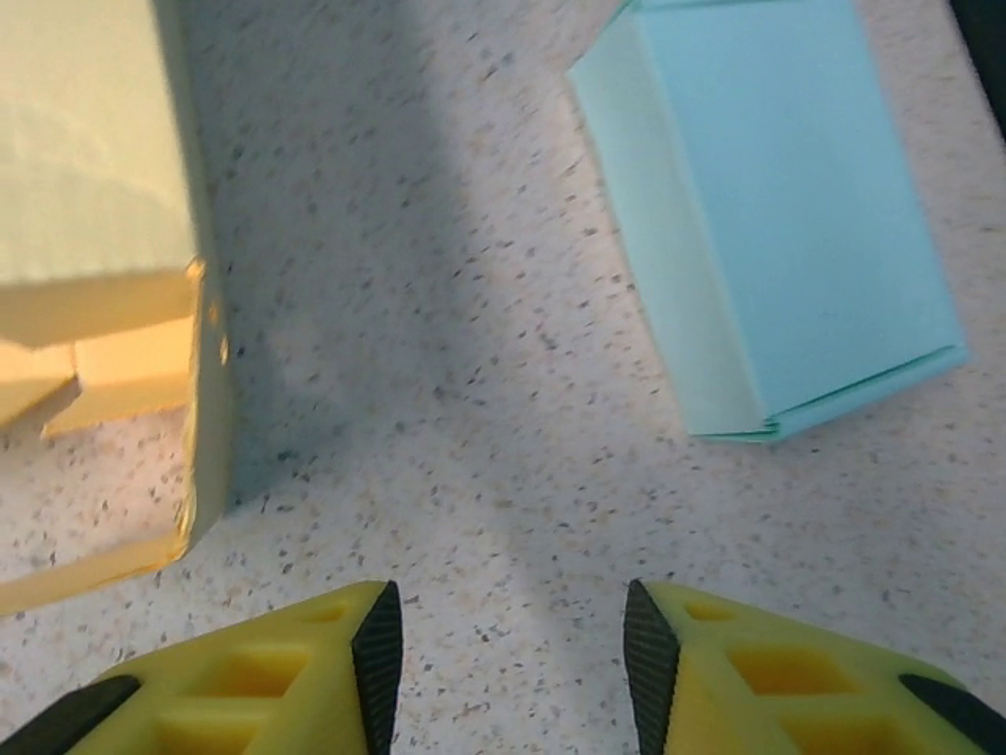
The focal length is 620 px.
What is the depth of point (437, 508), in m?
0.203
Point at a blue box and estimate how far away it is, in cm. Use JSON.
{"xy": [786, 236], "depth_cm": 20.9}
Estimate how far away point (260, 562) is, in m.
0.184
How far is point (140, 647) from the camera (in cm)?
17.2
